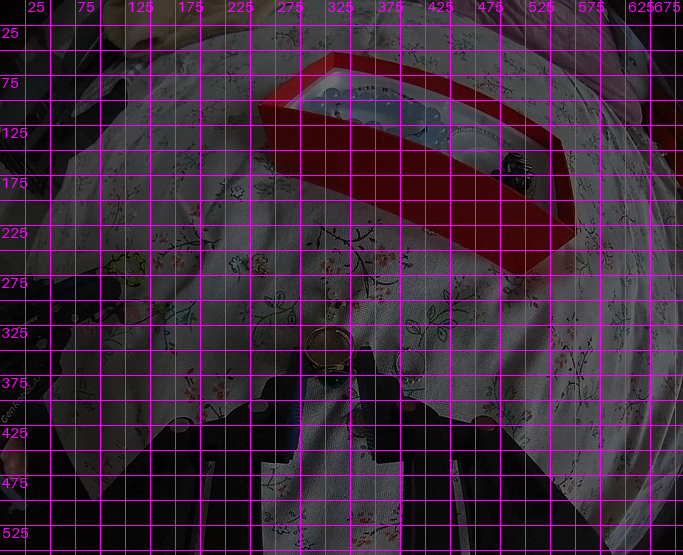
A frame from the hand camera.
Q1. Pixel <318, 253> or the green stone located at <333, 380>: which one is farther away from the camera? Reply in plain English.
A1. Pixel <318, 253> is deeper.

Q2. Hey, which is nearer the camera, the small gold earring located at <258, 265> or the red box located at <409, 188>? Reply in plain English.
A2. The red box is nearer the lens.

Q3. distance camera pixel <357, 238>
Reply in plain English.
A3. It's roughly 144 millimetres from the lens.

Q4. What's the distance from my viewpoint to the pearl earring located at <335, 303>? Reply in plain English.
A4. Looks like 138 millimetres.

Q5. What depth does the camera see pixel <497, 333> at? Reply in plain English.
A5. Estimated at 126 millimetres.

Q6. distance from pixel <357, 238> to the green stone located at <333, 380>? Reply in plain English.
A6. Approximately 77 millimetres.

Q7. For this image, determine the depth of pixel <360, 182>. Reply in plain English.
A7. Looks like 140 millimetres.

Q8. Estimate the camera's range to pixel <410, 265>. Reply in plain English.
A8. I'd estimate 139 millimetres.

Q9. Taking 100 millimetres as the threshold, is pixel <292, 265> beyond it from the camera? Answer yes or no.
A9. Yes.

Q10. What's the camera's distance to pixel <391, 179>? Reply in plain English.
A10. Its depth is about 127 millimetres.

